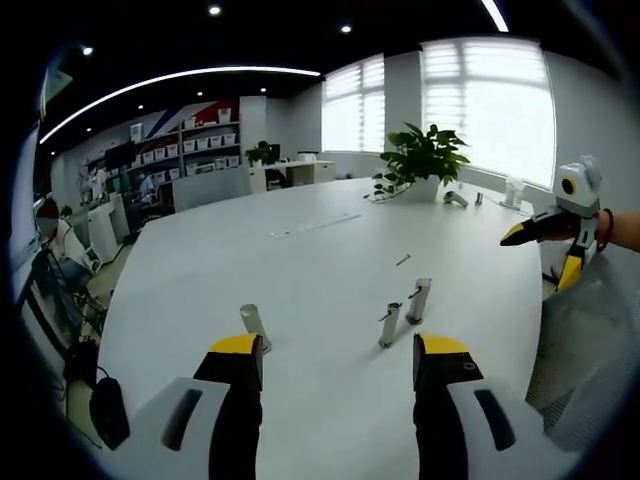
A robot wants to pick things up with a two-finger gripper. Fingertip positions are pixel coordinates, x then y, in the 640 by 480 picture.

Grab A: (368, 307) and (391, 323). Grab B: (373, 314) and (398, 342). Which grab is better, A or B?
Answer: B

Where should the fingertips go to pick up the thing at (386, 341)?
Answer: [[377, 318], [394, 337]]

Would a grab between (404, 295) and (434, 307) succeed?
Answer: Yes

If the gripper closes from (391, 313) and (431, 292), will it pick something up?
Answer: Yes

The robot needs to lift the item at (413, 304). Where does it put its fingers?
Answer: [[408, 293], [426, 310]]

